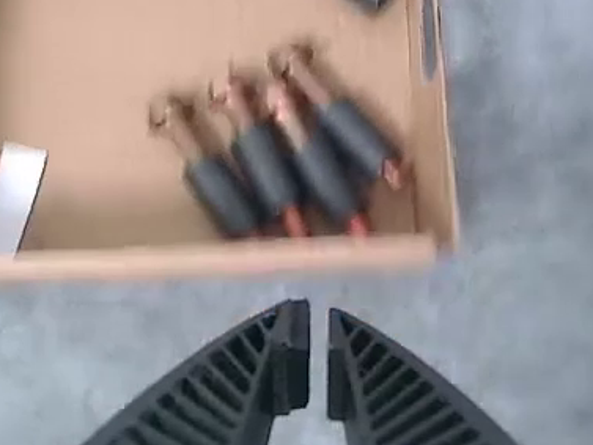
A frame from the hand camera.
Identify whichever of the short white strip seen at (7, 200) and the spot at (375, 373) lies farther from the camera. the short white strip seen at (7, 200)
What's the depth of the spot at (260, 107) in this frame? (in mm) about 285 mm
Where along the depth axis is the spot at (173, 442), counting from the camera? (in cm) about 9.6 cm
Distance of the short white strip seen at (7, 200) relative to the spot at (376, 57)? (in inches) about 6.2 in
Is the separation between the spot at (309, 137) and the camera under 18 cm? no
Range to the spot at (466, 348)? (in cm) about 27.1 cm
